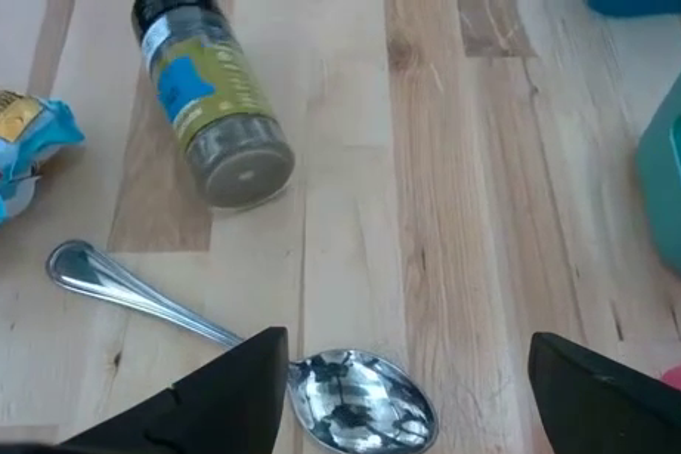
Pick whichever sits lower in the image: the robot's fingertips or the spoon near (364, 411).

The spoon near (364, 411).

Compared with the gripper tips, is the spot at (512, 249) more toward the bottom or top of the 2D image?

Top.

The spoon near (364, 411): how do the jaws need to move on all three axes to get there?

Left 0.5 inches / down 2.2 inches / forward 2.0 inches.

